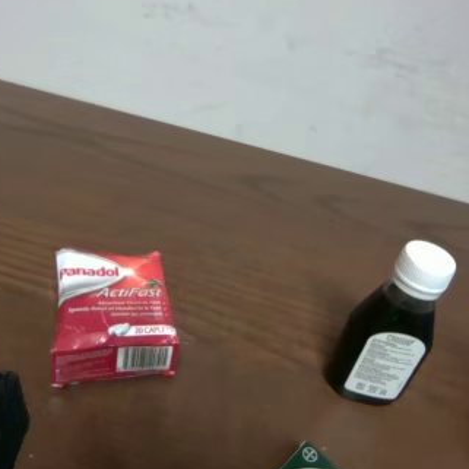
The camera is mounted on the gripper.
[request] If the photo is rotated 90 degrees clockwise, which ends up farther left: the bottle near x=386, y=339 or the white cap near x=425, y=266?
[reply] the bottle
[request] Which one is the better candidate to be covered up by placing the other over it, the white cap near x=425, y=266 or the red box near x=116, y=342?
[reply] the white cap
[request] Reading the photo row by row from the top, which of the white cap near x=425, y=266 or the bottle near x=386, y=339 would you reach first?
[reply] the white cap
